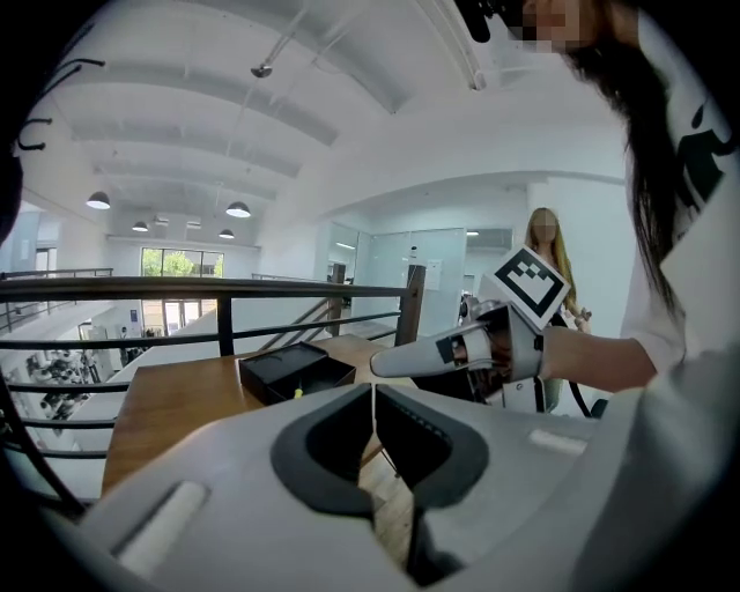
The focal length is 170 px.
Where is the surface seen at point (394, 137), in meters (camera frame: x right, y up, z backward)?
(0.266, 2.056, -1.758)

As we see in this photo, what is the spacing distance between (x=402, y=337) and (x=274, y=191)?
4.637 metres

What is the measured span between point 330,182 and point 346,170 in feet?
1.250

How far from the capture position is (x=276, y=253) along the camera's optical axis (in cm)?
403.7

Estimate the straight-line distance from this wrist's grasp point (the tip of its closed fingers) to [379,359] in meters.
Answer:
0.028

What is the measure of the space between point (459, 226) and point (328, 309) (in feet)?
8.900

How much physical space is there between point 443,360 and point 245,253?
18.906 ft

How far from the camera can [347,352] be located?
780mm

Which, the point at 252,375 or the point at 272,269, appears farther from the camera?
the point at 272,269

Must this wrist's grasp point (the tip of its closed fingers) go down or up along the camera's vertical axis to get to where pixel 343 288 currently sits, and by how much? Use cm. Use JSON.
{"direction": "up", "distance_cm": 11.4}

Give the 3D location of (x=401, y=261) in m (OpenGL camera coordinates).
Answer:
(0.595, 0.776, -3.663)

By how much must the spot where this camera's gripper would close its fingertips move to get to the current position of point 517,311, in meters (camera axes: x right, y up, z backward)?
(0.105, 0.043, -0.006)

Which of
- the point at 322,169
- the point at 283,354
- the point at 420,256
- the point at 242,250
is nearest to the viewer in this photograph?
the point at 283,354

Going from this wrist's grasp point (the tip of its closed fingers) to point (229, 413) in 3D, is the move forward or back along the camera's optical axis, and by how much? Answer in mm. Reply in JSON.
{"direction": "forward", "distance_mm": 181}

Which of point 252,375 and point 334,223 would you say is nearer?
point 252,375

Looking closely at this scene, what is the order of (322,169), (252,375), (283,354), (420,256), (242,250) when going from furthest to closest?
(242,250)
(420,256)
(322,169)
(283,354)
(252,375)

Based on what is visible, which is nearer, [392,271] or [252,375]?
[252,375]

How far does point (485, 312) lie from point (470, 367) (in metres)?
0.047

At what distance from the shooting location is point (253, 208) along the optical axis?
389.1 cm

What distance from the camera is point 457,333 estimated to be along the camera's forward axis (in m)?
0.135

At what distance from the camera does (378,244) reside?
396.8 cm

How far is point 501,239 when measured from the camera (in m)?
2.977

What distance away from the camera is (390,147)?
1.813 metres

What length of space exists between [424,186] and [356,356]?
185.5 centimetres

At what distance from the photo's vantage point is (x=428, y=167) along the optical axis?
1.572 meters

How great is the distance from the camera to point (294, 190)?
328.4 cm

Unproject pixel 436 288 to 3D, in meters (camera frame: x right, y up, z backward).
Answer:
(1.224, 0.191, -3.317)
